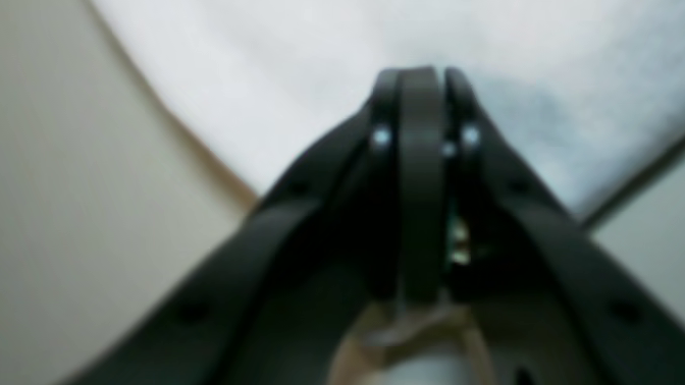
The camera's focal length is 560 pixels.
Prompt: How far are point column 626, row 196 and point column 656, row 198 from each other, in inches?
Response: 0.3 in

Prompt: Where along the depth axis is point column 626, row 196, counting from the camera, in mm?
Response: 129 mm

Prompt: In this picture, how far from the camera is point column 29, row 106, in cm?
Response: 18.4 cm

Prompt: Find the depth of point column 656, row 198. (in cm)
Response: 12.5 cm

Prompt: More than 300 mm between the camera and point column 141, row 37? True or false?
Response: False

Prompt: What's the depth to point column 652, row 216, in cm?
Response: 12.6 cm

